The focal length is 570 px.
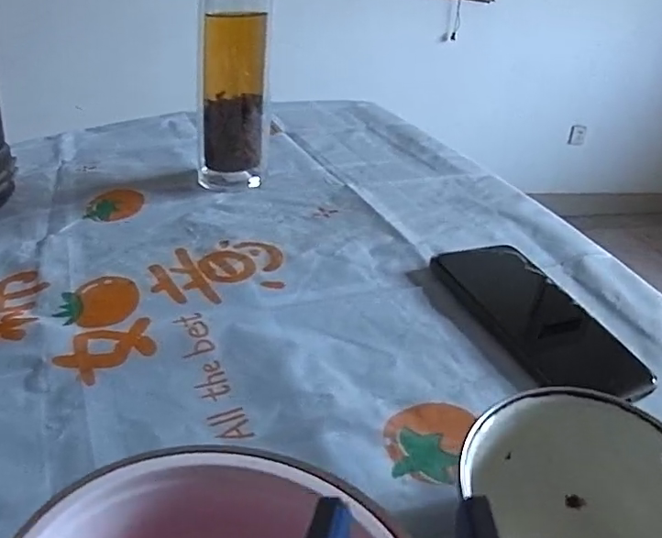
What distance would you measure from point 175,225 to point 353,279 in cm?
15.3

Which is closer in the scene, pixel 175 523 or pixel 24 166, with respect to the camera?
pixel 175 523

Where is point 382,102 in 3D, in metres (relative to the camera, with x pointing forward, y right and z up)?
(1.967, 0.173, 0.609)

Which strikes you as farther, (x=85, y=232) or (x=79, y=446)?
(x=85, y=232)

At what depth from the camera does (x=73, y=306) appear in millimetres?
327

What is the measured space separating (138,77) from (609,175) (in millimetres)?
2138

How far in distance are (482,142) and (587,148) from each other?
59.7 cm

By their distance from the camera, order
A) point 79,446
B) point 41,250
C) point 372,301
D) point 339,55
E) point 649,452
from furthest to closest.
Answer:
point 339,55
point 41,250
point 372,301
point 79,446
point 649,452

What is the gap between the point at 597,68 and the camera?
7.110ft

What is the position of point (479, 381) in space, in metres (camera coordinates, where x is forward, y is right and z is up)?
(0.287, 0.079, -0.059)

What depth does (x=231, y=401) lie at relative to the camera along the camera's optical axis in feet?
0.87

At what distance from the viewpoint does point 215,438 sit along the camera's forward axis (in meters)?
0.24

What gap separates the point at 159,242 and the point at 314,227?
0.12 meters

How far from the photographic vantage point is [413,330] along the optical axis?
322mm

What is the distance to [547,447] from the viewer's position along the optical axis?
213 mm

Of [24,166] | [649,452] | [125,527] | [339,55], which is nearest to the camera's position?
[125,527]

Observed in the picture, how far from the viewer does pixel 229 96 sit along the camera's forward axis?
1.495 feet

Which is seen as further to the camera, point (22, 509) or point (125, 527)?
point (22, 509)

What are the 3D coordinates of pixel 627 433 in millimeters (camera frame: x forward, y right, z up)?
(198, 121, -64)

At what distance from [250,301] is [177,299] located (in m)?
0.05

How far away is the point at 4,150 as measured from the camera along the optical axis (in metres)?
0.46

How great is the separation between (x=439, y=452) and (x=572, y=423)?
6.4 cm

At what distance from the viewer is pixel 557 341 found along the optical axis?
311 millimetres
